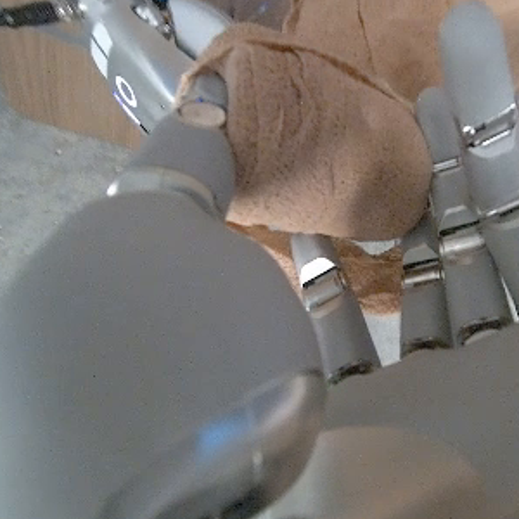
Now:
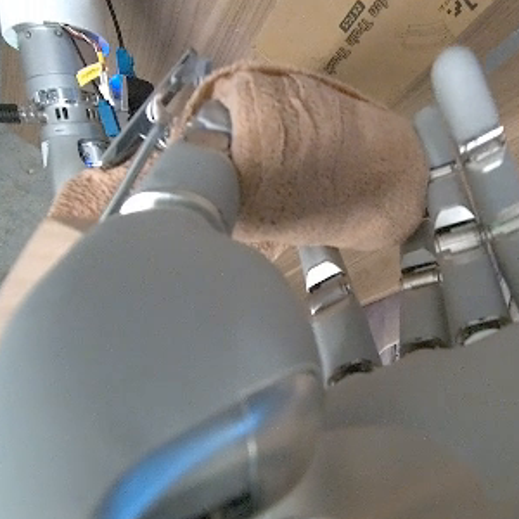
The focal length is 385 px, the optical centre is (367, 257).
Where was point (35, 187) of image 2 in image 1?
[71, 166]
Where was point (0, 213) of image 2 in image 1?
[52, 200]
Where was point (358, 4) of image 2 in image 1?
out of view
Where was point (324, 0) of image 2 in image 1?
out of view
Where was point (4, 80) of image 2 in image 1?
out of view
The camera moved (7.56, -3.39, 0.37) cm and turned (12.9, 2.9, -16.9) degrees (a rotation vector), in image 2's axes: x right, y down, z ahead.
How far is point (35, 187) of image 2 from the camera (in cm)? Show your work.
Match in image 1: (71, 166)
Lens distortion: small, but non-square pixels can throw off triangulation
Depth by eye ≈ 70.2 cm
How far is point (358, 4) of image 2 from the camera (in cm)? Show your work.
Match in image 1: out of view, so can't triangulate
Depth by eye ≈ 35.2 cm
